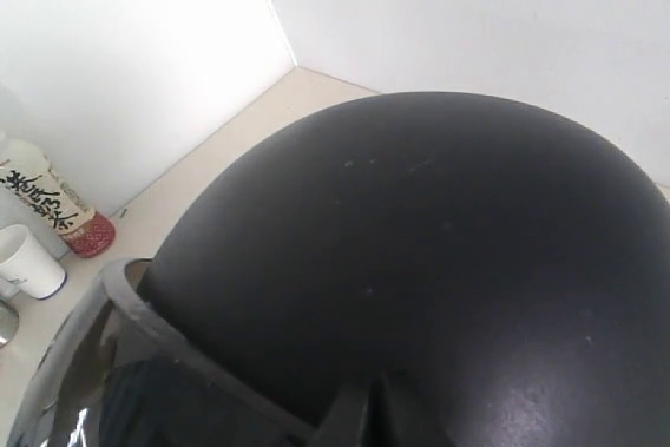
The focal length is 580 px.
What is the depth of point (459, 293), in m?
0.140
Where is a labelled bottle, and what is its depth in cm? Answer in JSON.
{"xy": [30, 177], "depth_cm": 76.2}
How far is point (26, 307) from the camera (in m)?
0.846
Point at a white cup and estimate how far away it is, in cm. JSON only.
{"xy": [30, 268], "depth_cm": 80.5}
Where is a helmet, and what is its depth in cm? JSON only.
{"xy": [415, 341], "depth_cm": 13.4}
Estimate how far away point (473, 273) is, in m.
0.143
